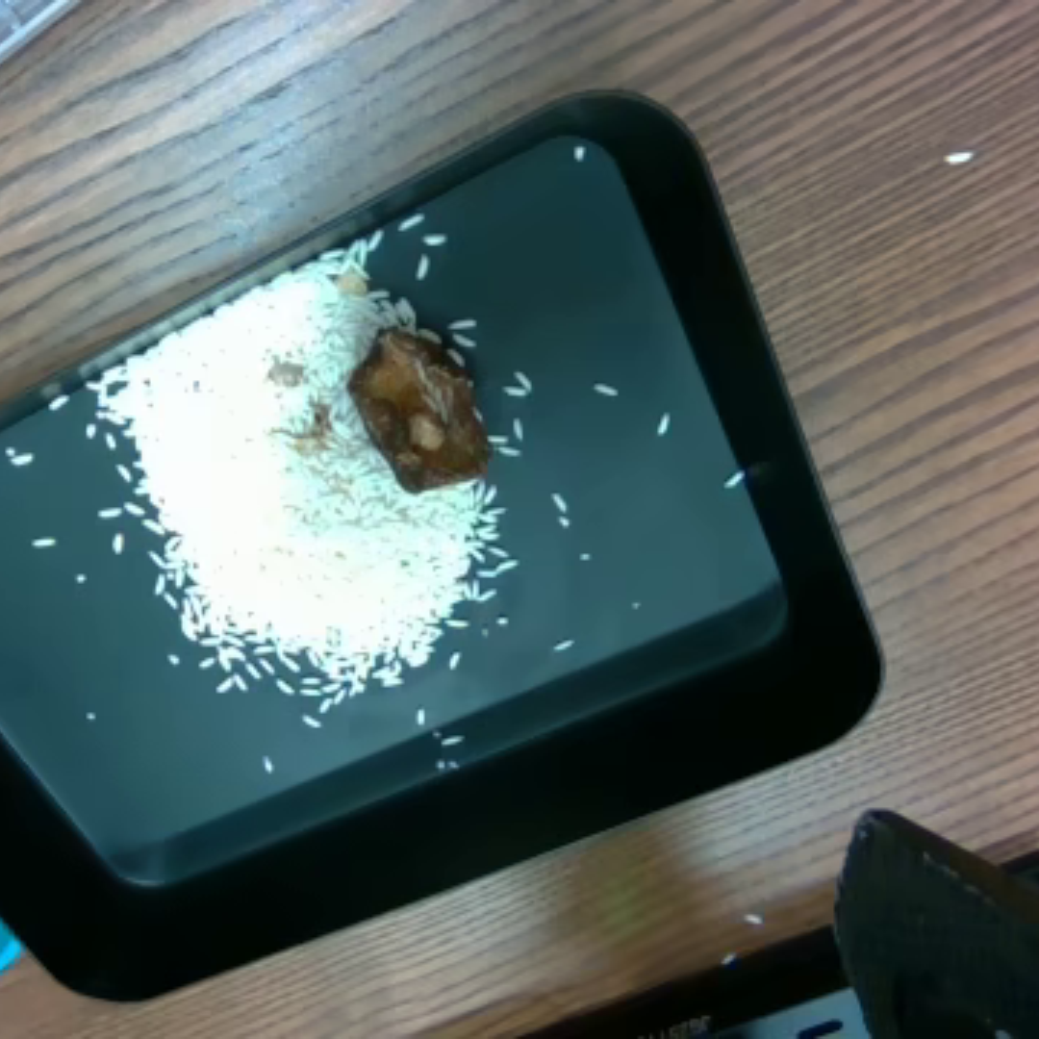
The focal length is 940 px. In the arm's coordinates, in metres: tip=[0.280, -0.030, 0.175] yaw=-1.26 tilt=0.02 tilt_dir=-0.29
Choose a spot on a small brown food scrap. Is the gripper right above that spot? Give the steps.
Small brown food scrap: at (411, 388)
Spot straight below the gripper: (385, 402)
Error right in the picture ~ 0.007 m
Error up in the picture ~ 0.003 m
Picture right, in the arm's axes = (cos(yaw), sin(yaw)) = (cos(-1.26), sin(-1.26)) = (0.306, -0.952)
Picture up, in the arm's axes = (-sin(yaw), cos(yaw)) = (0.952, 0.306)
Move = error right * picture right + error up * picture up = 0.007 * (0.306, -0.952) + 0.003 * (0.952, 0.306) = (0.005, -0.006) m
Target = tip + move = (0.280, -0.030) + (0.005, -0.006) = (0.285, -0.036) m
Distance to move = sqrt(0.005**2 + (-0.006)**2) = 0.008 m
Lined up (within 0.02 m)? 0.008 < 0.02, so yes
